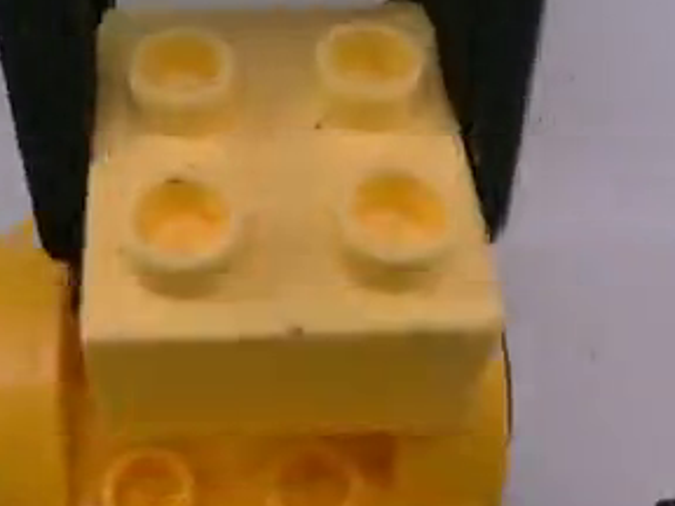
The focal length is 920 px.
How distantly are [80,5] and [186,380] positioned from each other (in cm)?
3.1

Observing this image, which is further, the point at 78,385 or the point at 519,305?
the point at 519,305

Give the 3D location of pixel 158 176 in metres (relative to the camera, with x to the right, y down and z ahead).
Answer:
(-0.014, -0.006, 0.072)

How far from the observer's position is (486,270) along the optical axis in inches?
2.86

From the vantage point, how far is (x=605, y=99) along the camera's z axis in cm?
16.0

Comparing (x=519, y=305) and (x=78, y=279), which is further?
(x=519, y=305)

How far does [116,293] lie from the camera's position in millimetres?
68

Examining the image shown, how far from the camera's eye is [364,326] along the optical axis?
0.226 feet

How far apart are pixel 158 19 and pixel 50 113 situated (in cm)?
1.7

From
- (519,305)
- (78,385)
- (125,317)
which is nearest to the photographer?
(125,317)

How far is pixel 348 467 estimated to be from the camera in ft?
0.303

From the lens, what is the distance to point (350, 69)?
0.083 m

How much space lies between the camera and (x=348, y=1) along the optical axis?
0.170 meters

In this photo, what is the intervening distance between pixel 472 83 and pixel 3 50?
39mm

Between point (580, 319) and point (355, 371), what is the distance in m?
0.069

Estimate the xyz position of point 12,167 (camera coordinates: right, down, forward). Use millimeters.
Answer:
(-52, -14, 142)

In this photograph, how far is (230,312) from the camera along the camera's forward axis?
6.8cm

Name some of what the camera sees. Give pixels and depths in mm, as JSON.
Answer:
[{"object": "pale-yellow four-stud brick", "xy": [291, 247], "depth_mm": 71}, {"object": "little yellow toy car chassis", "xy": [10, 387], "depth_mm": 87}, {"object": "yellow block", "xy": [291, 378], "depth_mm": 73}]
